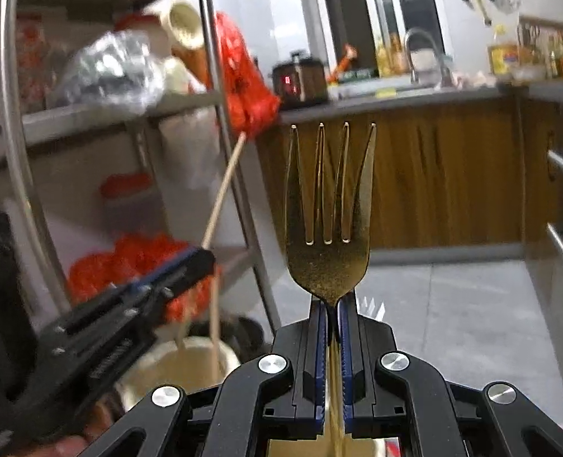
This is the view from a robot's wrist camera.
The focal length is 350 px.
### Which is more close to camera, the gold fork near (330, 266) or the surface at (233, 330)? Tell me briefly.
The gold fork near (330, 266) is nearer.

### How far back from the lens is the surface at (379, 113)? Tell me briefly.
Somewhere near 1311 millimetres.

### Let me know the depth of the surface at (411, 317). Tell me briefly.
Depth: 1186 millimetres.

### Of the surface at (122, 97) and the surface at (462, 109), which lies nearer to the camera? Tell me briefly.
The surface at (122, 97) is closest.

